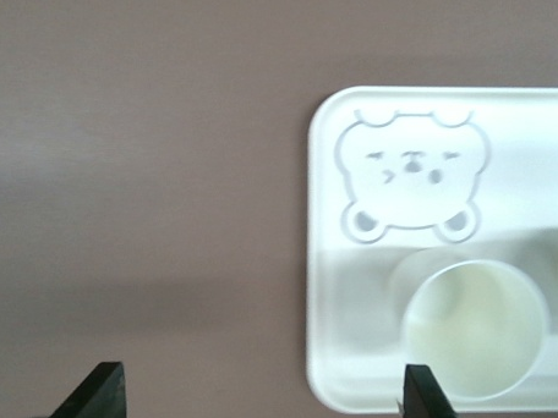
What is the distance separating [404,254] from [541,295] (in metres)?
0.102

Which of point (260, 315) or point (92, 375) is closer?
point (92, 375)

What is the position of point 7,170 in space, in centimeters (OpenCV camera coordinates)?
(-18.3, -2.6, 32.4)

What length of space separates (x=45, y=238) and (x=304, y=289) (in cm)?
18.1

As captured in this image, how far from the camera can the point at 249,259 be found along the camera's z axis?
327mm

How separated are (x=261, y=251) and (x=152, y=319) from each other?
9.0 cm

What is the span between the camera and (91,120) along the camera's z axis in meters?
0.320

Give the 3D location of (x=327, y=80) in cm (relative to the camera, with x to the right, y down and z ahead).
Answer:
(3.2, -8.6, 31.4)

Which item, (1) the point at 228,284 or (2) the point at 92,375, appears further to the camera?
(1) the point at 228,284

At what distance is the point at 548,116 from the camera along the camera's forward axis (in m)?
0.311

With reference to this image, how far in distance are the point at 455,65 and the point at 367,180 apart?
9.6cm

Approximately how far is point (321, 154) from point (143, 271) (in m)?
0.146

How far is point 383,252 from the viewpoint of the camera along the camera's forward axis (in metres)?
0.321

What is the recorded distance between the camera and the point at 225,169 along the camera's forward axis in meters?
0.321

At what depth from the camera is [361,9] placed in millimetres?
309

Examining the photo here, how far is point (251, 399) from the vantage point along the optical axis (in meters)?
0.337

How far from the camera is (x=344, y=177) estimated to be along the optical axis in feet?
1.038

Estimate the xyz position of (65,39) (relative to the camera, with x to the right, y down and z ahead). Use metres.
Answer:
(-0.140, -0.112, 0.315)

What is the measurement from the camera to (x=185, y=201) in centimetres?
32.4

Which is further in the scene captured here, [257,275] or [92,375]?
[257,275]

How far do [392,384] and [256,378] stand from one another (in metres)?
0.096
